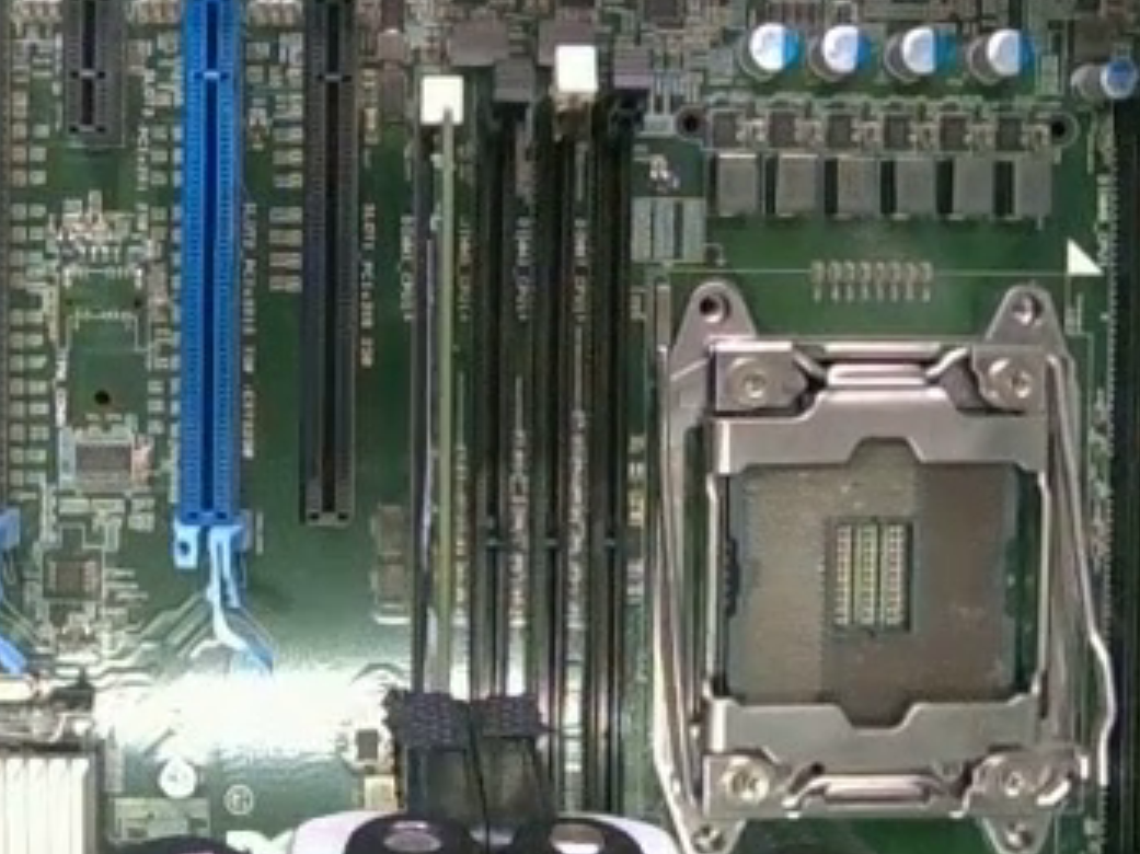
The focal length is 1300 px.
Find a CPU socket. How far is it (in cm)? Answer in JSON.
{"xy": [875, 599], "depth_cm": 22.6}
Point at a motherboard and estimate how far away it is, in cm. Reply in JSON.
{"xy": [225, 257], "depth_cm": 21.7}
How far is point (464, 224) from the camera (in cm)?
22.7
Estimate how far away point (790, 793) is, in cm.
22.5
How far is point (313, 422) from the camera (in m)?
0.221
